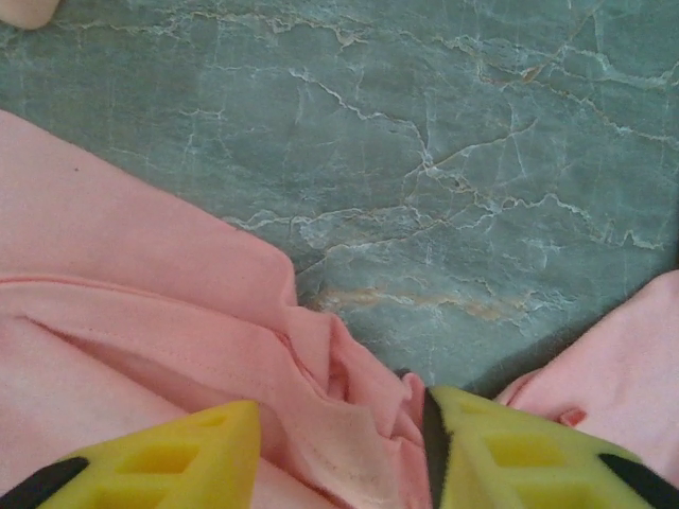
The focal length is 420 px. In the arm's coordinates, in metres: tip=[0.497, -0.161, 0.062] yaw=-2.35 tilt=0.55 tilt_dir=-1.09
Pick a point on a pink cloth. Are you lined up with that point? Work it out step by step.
Pink cloth: pixel (146, 313)
Spot straight below the gripper: (329, 393)
Error right in the picture ~ -0.052 m
Error up in the picture ~ 0.020 m
Picture right, in the arm's axes = (cos(yaw), sin(yaw)) = (cos(-2.35), sin(-2.35)) = (-0.703, -0.711)
Picture up, in the arm's axes = (-sin(yaw), cos(yaw)) = (0.711, -0.703)
Move = error right * picture right + error up * picture up = -0.052 * (-0.703, -0.711) + 0.020 * (0.711, -0.703) = (0.051, 0.023) m
Target = tip + move = (0.497, -0.161) + (0.051, 0.023) = (0.548, -0.138) m
Length of the move = sqrt(0.051**2 + 0.023**2) = 0.056 m
Lined up (within 0.02 m)? 0.056 >= 0.02, so no
